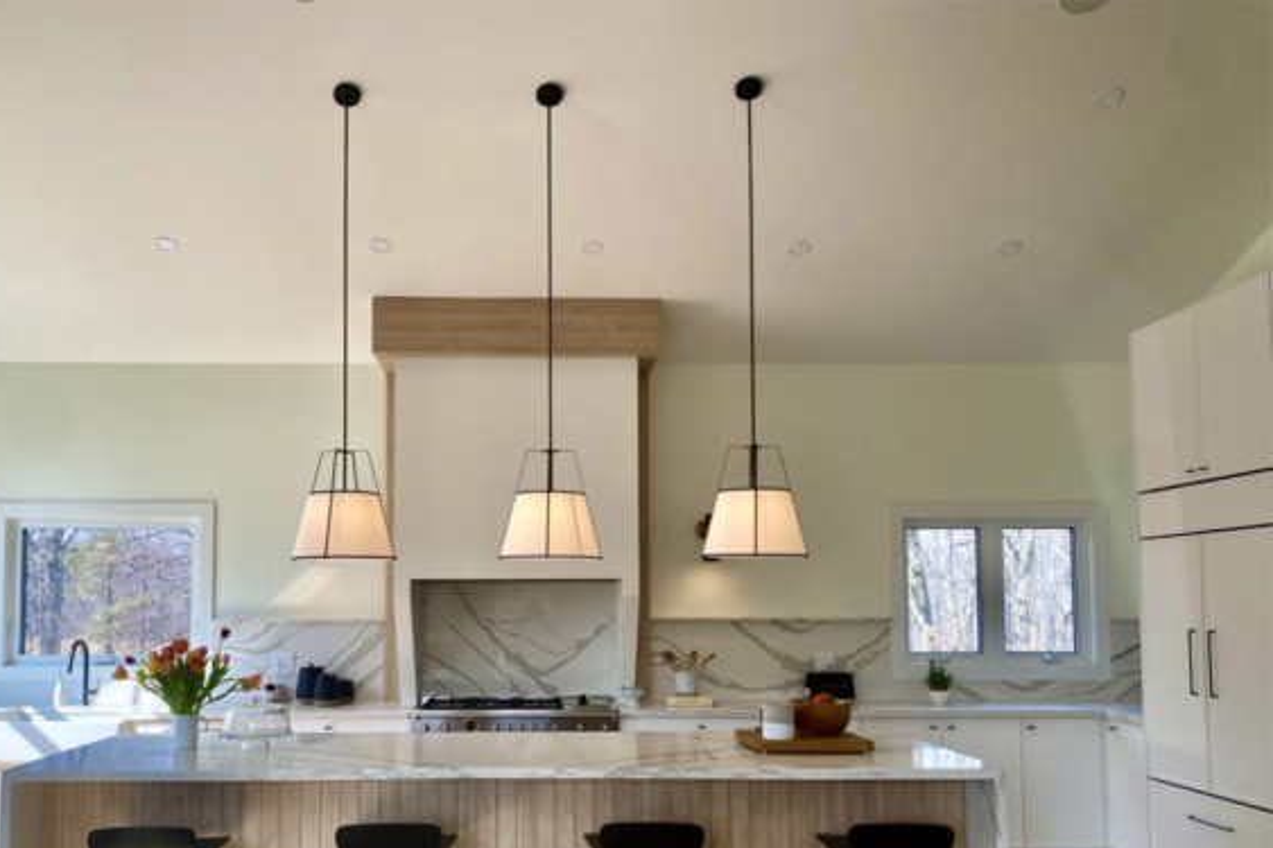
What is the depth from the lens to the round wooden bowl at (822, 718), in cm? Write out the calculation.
Opposite edges: (794, 715), (850, 718)
Actual size parallel to the image plane: about 20.2 cm
Size in the image = sqrt((850 - 794)^2 + (718 - 715)^2) = 56 px
Focal length: about 1010 px
Distance = focal length * actual size / size in the image = 1010 * 20.2 / 56 = 364.3 cm
